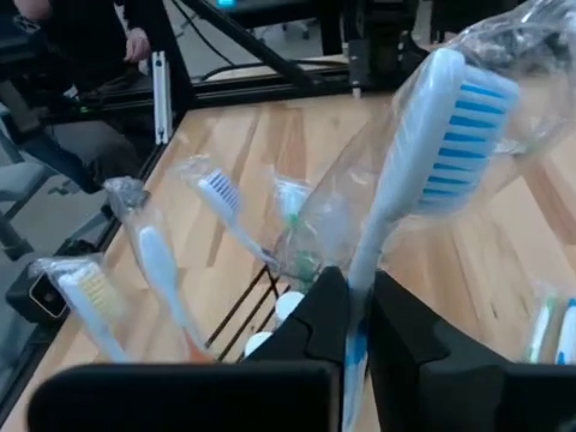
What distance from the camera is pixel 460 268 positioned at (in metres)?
0.364

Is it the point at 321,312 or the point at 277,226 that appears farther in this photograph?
the point at 277,226

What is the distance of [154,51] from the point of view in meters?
0.660

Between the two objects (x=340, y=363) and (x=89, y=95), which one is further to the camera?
(x=89, y=95)

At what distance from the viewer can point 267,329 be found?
1.163 ft

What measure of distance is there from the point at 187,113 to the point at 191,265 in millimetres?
384

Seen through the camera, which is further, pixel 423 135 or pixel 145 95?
pixel 145 95

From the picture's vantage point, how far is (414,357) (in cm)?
5.9

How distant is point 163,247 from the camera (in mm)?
197

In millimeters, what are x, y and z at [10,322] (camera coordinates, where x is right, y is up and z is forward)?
(-449, -172, 661)

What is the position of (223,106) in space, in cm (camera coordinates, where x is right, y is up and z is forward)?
(-11.5, 20.0, 71.7)

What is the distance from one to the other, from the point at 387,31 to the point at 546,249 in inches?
16.47

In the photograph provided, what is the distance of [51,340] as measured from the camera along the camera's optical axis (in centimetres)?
39.0

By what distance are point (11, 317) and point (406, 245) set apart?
649 mm

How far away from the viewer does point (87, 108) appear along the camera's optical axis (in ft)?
2.517

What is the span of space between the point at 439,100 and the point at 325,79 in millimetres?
638

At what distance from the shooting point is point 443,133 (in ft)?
0.256

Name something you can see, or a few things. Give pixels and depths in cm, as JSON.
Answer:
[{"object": "wrapped blue-bristled toothbrush", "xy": [450, 114], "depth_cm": 7.7}]
